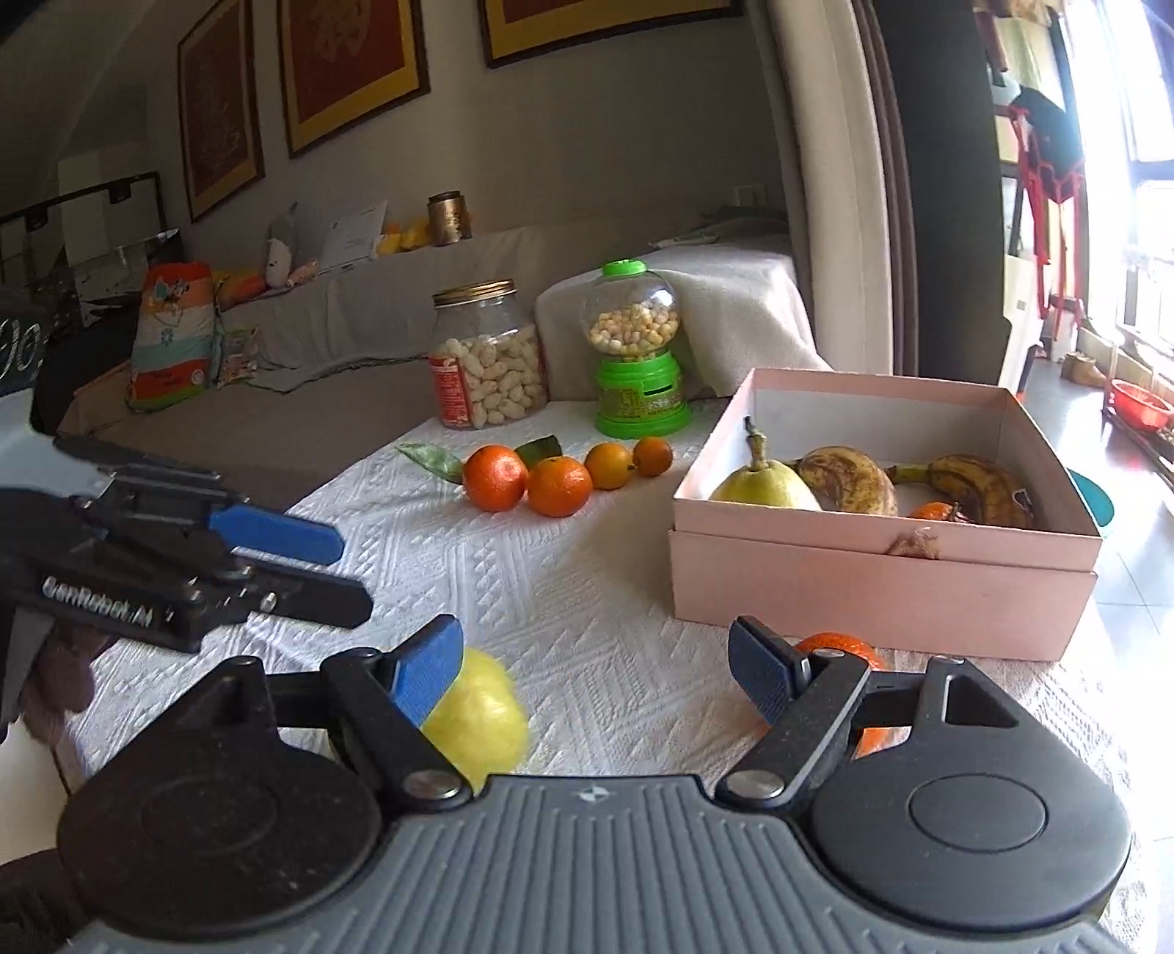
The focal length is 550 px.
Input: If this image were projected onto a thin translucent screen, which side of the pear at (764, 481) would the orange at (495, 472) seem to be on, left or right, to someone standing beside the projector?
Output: left
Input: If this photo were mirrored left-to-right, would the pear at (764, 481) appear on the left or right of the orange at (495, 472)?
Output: left
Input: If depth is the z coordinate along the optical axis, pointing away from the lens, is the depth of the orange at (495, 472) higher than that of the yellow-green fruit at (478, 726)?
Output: yes
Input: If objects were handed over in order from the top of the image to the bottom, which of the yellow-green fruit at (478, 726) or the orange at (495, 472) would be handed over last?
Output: the yellow-green fruit
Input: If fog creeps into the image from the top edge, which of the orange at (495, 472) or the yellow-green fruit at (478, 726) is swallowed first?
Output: the orange
